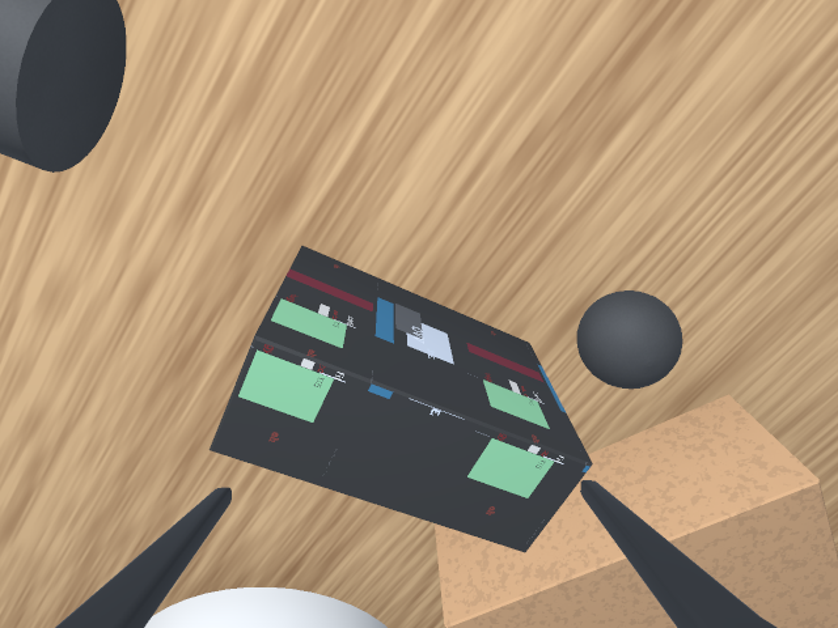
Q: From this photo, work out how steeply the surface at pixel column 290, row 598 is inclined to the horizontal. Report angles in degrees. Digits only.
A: 81
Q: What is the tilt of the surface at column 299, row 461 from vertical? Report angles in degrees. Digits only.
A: 90
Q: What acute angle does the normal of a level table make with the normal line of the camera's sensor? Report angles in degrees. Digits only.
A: 25
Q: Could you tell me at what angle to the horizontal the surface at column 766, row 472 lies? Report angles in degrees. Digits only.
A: 90
